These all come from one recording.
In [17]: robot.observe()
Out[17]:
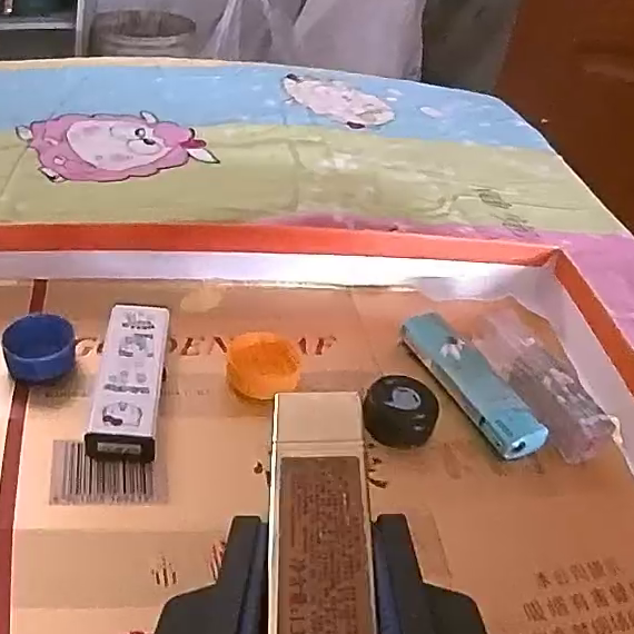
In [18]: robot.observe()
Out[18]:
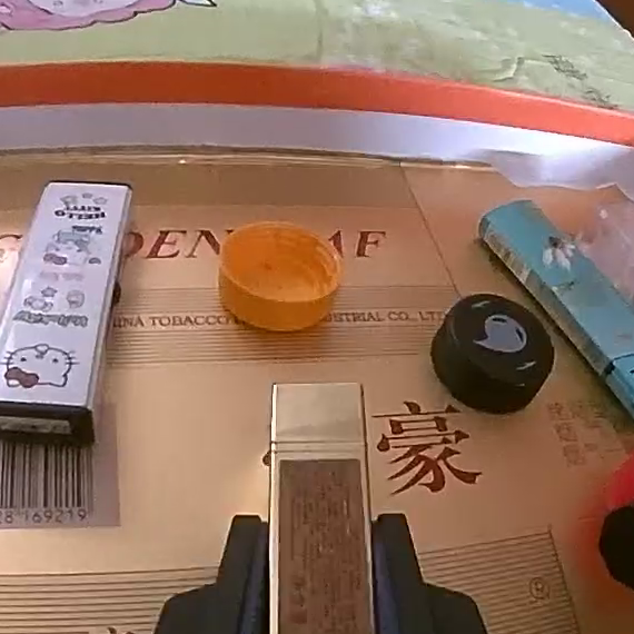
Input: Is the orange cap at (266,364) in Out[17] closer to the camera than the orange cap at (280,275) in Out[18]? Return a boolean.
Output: False
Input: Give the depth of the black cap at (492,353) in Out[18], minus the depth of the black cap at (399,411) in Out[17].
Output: -100 mm.
